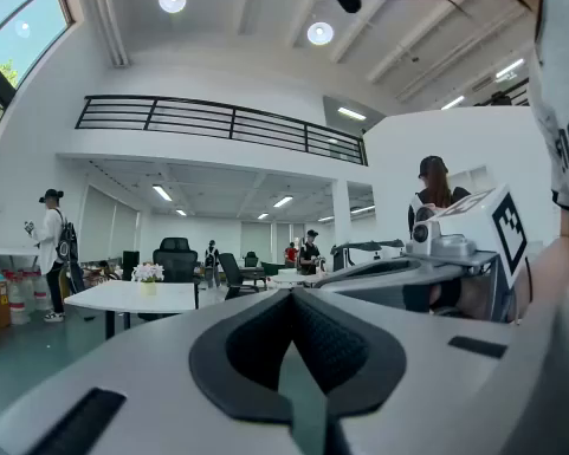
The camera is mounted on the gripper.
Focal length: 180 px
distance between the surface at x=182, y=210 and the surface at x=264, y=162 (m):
3.85
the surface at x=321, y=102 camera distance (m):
3.53
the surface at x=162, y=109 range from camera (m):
2.31
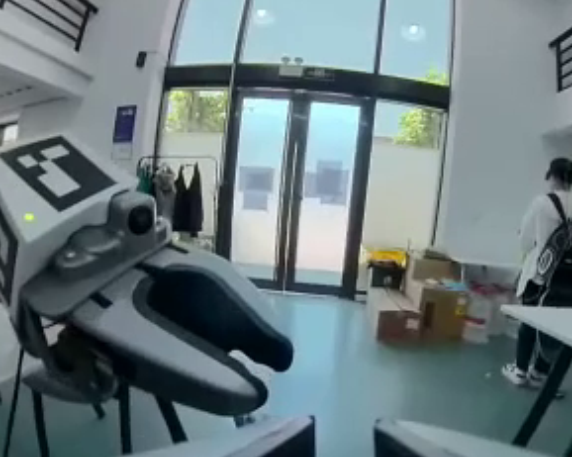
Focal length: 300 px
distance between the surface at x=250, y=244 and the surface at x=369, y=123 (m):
1.96
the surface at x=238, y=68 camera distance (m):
3.48
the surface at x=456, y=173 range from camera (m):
2.89
